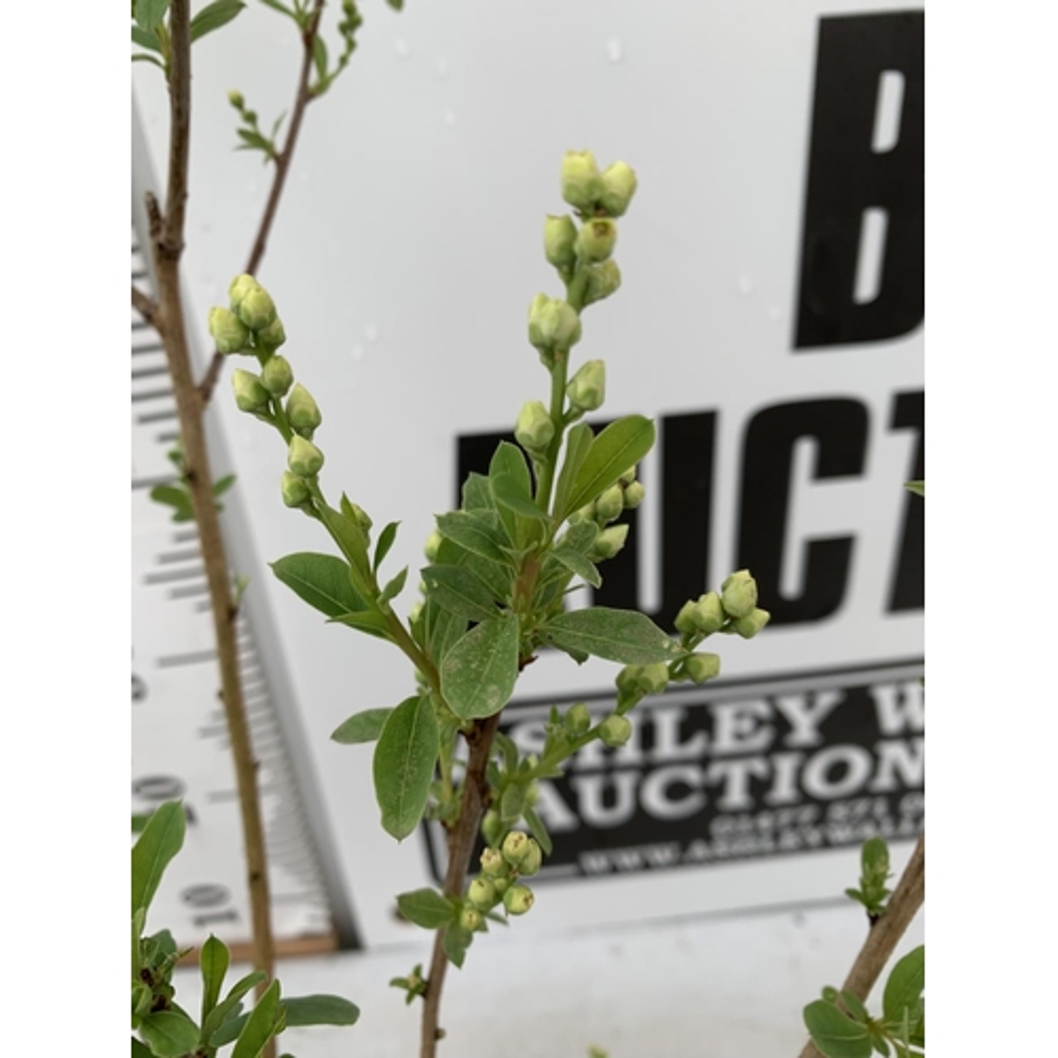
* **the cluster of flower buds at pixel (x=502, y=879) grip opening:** 1.6 cm.
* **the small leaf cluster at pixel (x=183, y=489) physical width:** 2.5 cm.
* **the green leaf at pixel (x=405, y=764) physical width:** 1.3 cm.
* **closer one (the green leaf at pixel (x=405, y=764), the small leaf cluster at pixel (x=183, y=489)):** The green leaf.
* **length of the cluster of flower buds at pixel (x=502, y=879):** 2.7 cm.
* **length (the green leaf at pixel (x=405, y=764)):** 3.2 cm.
